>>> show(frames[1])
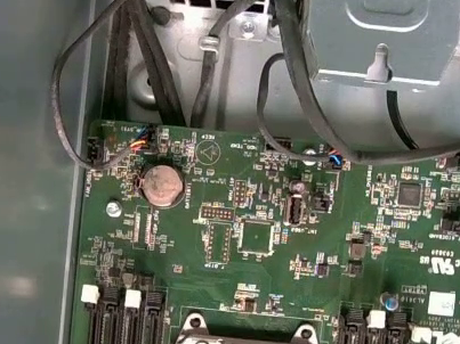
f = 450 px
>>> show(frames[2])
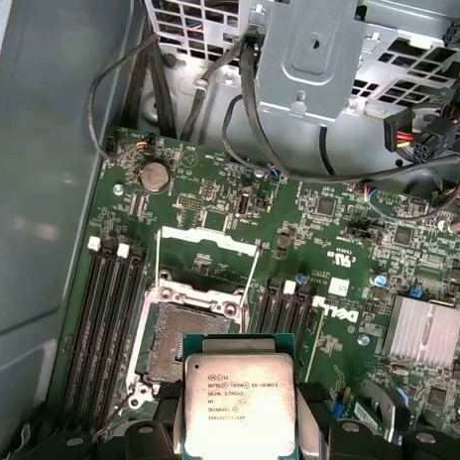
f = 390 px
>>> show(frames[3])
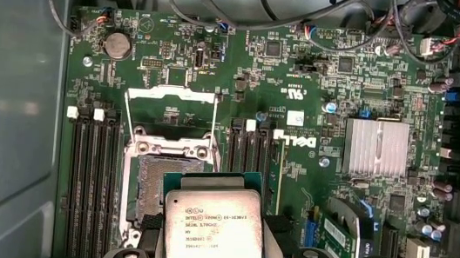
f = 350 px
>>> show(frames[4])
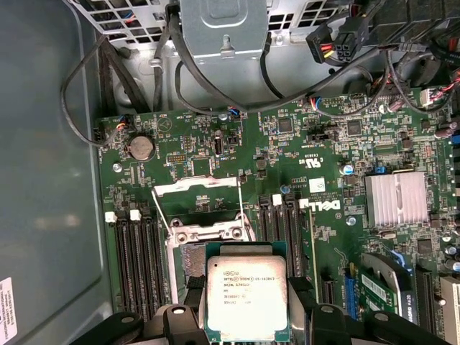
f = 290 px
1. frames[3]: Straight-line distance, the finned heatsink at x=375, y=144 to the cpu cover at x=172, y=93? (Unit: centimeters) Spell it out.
sixteen centimetres
